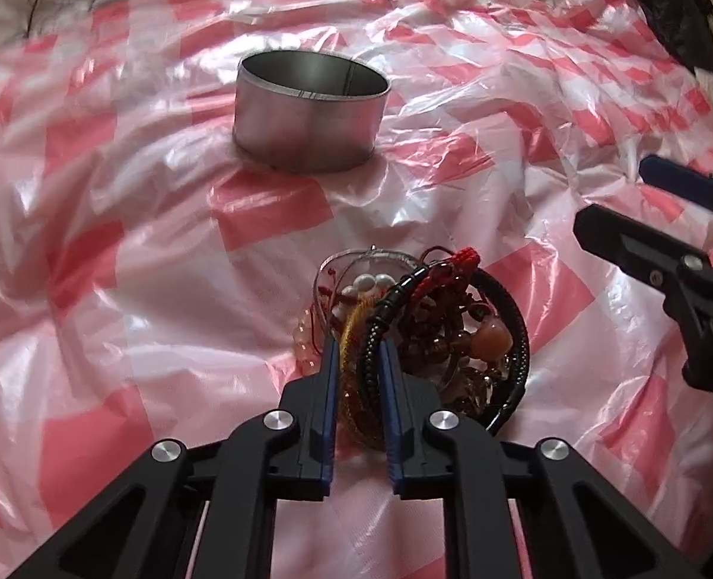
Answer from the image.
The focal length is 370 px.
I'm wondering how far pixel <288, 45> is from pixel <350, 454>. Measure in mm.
The distance is about 335mm.
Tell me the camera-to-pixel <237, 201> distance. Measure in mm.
It's 174mm away.
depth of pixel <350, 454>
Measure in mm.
Roughly 134mm from the viewpoint.
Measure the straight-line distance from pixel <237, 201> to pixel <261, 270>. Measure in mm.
Approximately 39mm.
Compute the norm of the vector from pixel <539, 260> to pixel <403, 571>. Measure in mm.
Best guess: 173mm.
